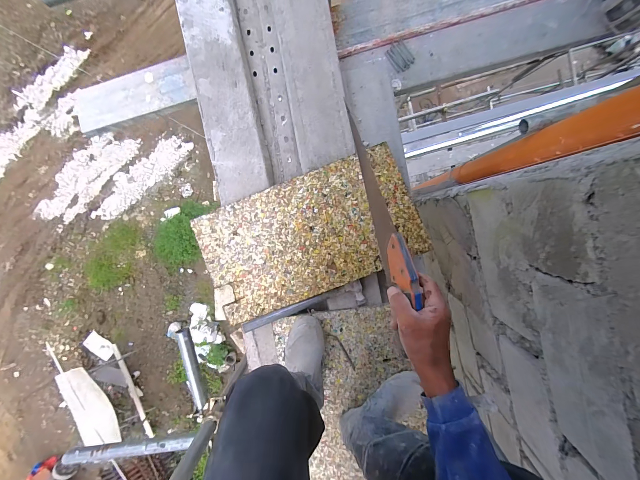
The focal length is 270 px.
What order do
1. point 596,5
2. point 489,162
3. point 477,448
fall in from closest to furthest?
1. point 477,448
2. point 596,5
3. point 489,162

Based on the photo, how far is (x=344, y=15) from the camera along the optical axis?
86.1cm

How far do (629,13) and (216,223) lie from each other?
1238 mm

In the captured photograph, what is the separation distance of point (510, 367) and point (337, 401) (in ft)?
1.827

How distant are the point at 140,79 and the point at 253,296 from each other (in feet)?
2.740

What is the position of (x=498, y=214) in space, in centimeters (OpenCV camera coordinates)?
(45.1, -6.5, 68.9)

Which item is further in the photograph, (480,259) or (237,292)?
(480,259)

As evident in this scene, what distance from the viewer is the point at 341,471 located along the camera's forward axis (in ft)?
2.578

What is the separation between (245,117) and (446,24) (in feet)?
2.170

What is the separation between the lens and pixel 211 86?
76.1cm

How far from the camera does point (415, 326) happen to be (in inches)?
13.73

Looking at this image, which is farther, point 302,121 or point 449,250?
point 449,250

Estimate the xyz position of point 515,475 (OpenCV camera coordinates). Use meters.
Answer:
(0.274, 0.331, 0.382)

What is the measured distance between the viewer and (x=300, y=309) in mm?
757

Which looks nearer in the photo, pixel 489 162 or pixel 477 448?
pixel 477 448

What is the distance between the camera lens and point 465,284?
1.059m

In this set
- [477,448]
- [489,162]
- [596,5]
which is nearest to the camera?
[477,448]

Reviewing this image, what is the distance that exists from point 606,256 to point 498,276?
369 mm

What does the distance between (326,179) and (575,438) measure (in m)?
0.842

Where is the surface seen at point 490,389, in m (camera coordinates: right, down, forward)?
(0.655, 0.576, 1.048)

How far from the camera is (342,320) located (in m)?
0.767

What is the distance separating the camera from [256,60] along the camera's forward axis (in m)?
0.795

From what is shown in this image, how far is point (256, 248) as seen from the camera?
759mm
